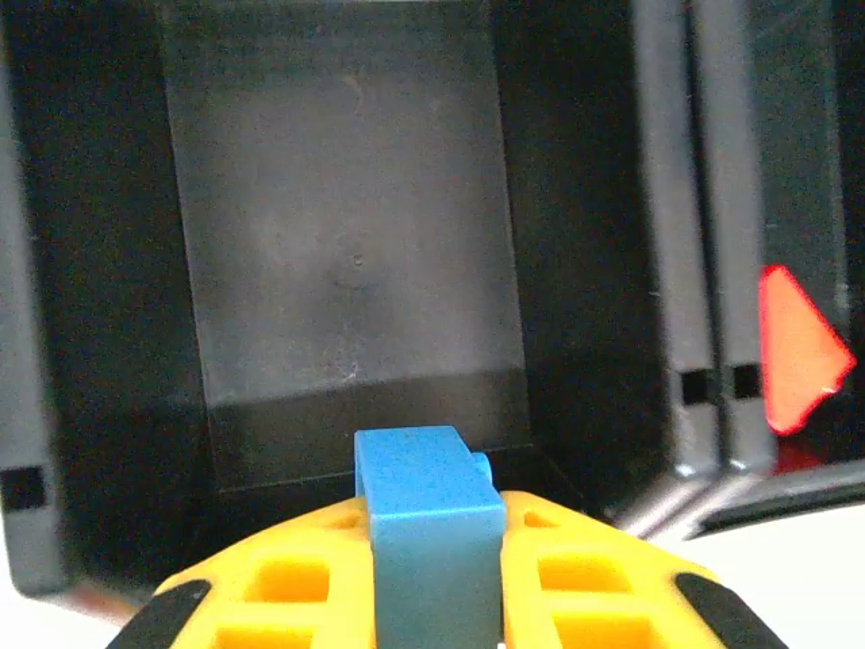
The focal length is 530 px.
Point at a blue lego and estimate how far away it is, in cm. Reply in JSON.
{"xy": [426, 514], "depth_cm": 7.0}
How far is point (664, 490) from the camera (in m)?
0.104
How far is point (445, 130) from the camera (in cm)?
16.4
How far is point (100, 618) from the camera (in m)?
0.097
